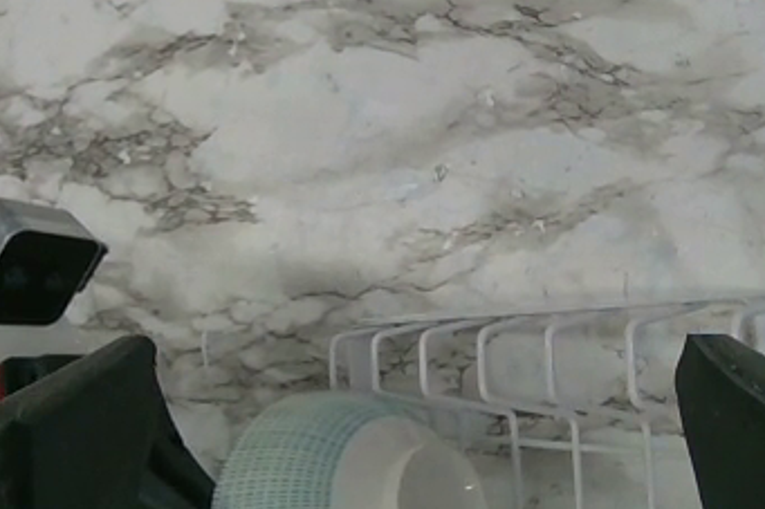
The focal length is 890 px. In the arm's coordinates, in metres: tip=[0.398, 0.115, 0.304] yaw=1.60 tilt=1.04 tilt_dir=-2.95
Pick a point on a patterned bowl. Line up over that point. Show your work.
Patterned bowl: at (342, 487)
Spot straight below the gripper: (587, 353)
Error right in the picture ≈ -0.065 m
Error up in the picture ≈ -0.043 m
Picture right, in the arm's axes = (cos(yaw), sin(yaw)) = (cos(1.60), sin(1.60)) = (-0.029, 1.000)
Picture up, in the arm's axes = (-sin(yaw), cos(yaw)) = (-1.000, -0.029)
Move = error right * picture right + error up * picture up = -0.065 * (-0.029, 1.000) + (-0.043) * (-1.000, -0.029) = (0.045, -0.064) m
Target = tip + move = (0.398, 0.115) + (0.045, -0.064) = (0.443, 0.051) m
Length of the move = sqrt(0.045^2 + (-0.064)^2) = 0.078 m
Lined up to begin with (within 0.02 m)? 0.078 >= 0.02, so no
